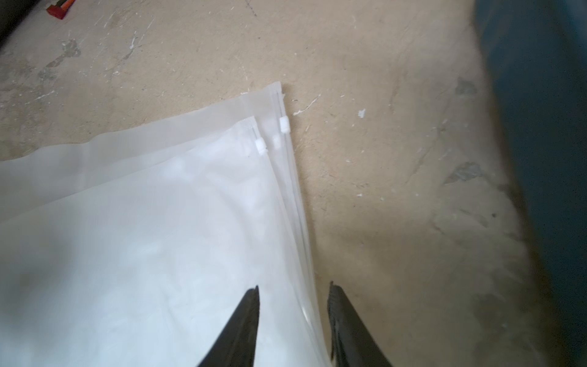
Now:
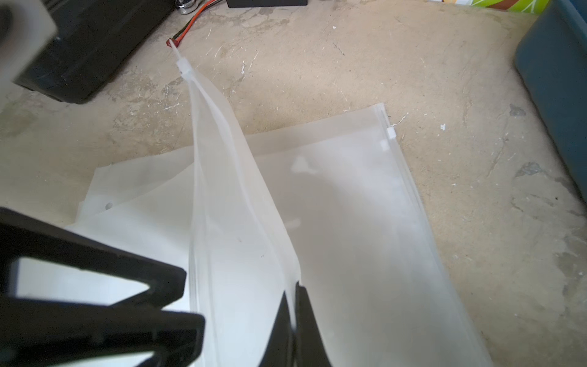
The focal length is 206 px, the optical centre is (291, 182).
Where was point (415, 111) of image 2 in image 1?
[330, 92]
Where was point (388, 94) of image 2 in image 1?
[300, 68]
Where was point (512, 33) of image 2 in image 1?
out of view
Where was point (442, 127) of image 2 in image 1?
[360, 113]
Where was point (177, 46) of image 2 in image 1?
[63, 15]
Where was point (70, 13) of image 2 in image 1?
out of view
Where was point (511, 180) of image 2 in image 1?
[436, 189]
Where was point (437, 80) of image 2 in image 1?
[367, 46]
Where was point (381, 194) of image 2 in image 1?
[262, 210]
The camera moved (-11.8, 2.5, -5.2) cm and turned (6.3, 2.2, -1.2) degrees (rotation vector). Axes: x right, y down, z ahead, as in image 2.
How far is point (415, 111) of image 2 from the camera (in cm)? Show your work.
Same point in image 1: (330, 92)
Lens distortion: small
Corrected for the turn = (330, 92) rotated by (-6.3, -2.2, 1.2) degrees = (322, 119)
Parallax in x = 322 - 415 = -93 px
Pixels from centre = 322 - 291 = 31 px
Depth = (focal length · move right - pixels from centre · move ahead) / parallax = (206 · (-11.8) - 31 · (-5.2)) / (-93) = (-2430.8 - (-161.2)) / (-93) = -2269.6 / (-93) = 24.4 cm
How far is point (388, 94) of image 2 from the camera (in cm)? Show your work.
Same point in image 1: (300, 68)
Lens distortion: small, but non-square pixels can throw off triangulation
Depth ≈ 25.6 cm
